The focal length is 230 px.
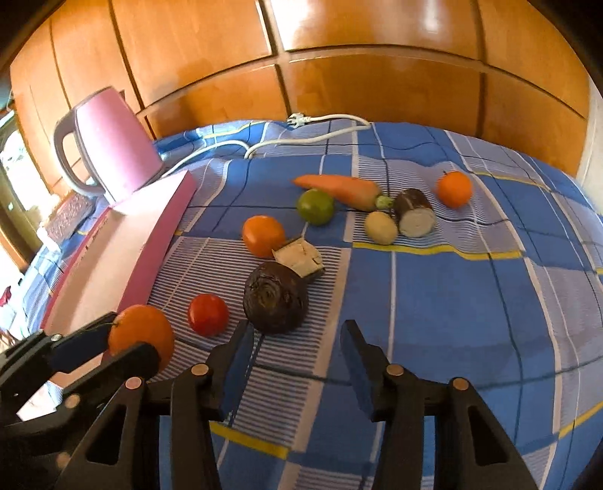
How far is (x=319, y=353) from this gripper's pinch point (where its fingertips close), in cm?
2.1

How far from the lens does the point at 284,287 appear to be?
13.2cm

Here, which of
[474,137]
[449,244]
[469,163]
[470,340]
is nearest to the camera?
[470,340]

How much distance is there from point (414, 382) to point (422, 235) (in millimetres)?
145

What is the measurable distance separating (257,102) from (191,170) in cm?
20.9

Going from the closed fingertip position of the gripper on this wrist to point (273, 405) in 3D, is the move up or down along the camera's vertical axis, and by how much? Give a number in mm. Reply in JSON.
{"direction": "down", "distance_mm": 43}

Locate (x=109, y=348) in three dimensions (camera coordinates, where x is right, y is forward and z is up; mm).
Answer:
(-98, 87, -45)

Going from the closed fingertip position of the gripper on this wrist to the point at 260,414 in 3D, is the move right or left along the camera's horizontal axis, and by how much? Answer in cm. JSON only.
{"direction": "left", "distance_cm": 2.1}

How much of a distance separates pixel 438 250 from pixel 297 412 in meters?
0.158

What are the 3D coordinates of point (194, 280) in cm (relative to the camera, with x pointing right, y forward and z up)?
(-8.9, 18.8, -1.5)

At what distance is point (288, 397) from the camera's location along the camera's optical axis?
114mm

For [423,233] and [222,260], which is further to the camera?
[222,260]

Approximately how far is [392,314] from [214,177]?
0.289 meters

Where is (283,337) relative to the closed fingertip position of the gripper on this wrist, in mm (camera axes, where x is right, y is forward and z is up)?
(-9, 12, -10)

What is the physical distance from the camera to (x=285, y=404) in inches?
4.38

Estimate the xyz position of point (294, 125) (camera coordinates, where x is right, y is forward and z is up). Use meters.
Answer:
(-0.004, 0.396, 0.268)

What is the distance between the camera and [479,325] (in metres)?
0.116

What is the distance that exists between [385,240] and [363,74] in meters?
0.348

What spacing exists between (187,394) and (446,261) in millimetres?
186

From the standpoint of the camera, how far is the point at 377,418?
6.2cm

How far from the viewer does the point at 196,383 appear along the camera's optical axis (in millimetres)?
68

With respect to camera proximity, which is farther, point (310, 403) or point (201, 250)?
point (201, 250)

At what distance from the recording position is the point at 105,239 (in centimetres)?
27.6

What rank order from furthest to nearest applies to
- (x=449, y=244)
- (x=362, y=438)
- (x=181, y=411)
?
(x=449, y=244)
(x=362, y=438)
(x=181, y=411)

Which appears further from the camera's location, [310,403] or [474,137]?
[474,137]

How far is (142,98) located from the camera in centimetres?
38.3

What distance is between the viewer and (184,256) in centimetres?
21.1
